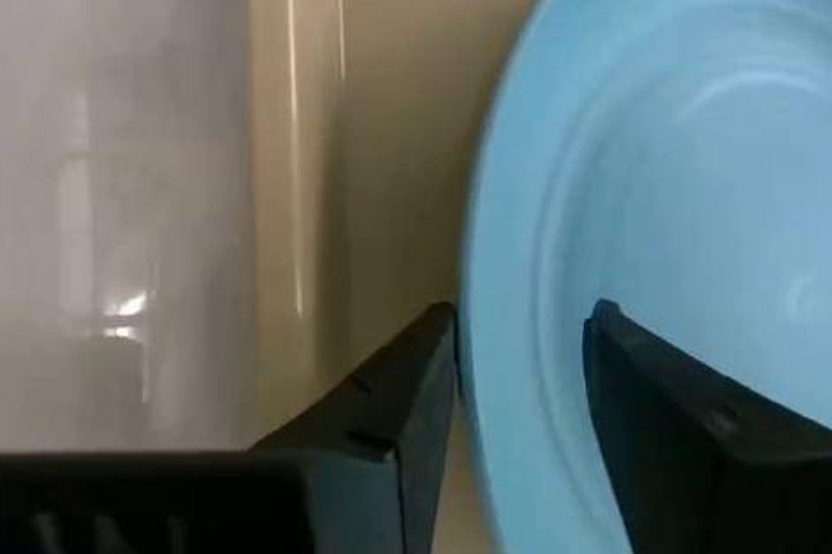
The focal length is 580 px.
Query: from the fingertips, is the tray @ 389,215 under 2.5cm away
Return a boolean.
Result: False
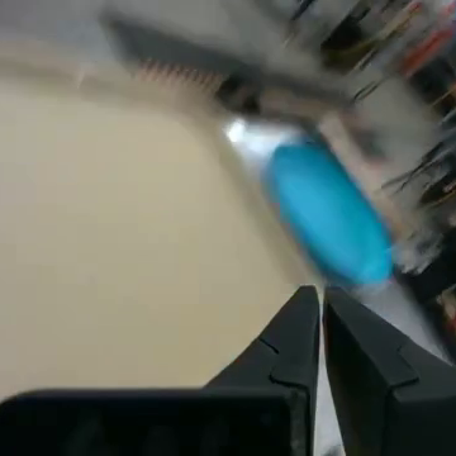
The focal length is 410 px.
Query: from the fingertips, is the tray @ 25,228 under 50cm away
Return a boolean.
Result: True
